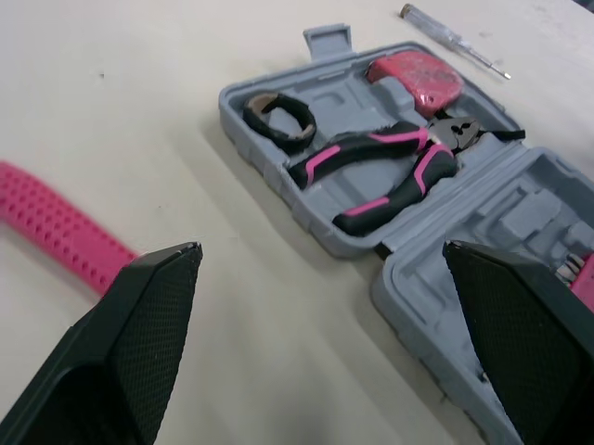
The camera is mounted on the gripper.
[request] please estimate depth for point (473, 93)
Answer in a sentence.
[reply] The distance from the camera to point (473, 93) is 29 centimetres.
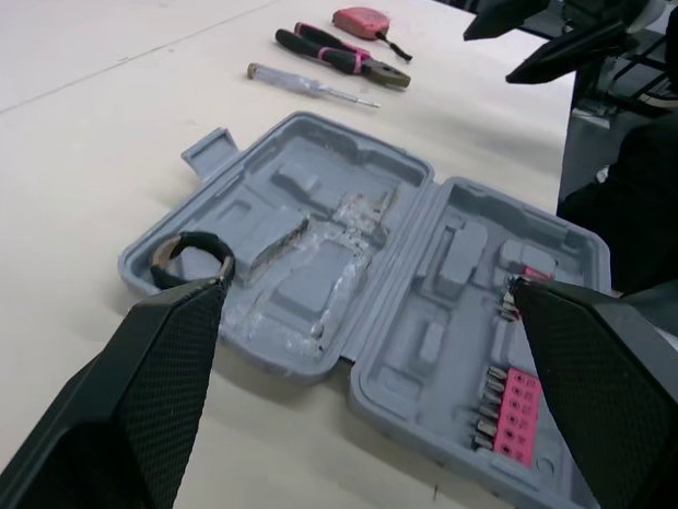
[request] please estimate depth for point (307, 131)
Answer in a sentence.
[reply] The distance from the camera to point (307, 131) is 34 centimetres.
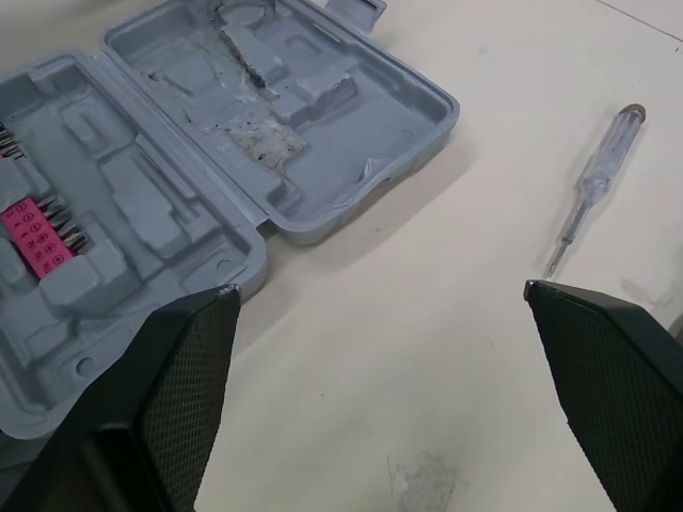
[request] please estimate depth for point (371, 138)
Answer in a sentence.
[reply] The distance from the camera to point (371, 138) is 23 centimetres.
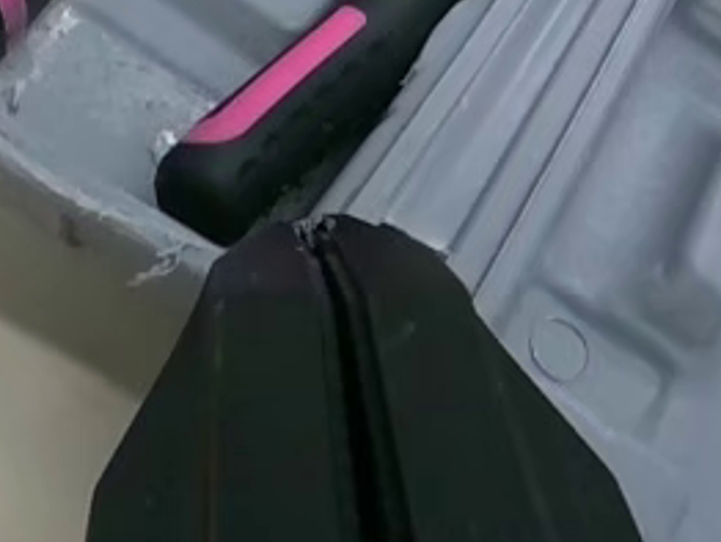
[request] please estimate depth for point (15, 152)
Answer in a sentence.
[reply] The distance from the camera to point (15, 152) is 11 centimetres.
